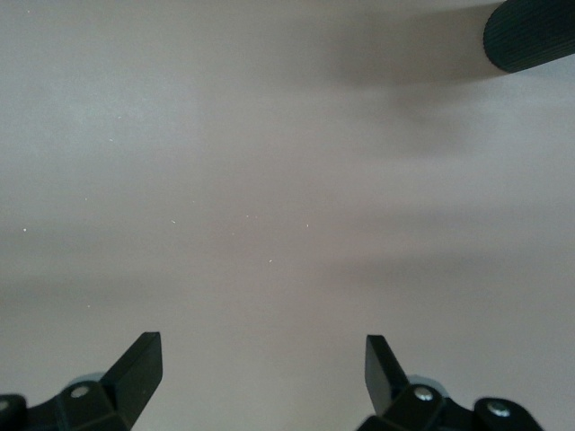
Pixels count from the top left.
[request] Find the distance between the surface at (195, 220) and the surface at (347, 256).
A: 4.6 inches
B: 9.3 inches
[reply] B
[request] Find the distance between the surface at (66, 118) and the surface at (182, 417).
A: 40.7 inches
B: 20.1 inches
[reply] B
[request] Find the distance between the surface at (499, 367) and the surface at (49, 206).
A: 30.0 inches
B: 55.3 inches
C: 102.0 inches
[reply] A
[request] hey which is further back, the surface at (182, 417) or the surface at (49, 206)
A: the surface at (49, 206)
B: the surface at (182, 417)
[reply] B
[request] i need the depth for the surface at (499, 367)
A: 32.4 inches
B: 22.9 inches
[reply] B
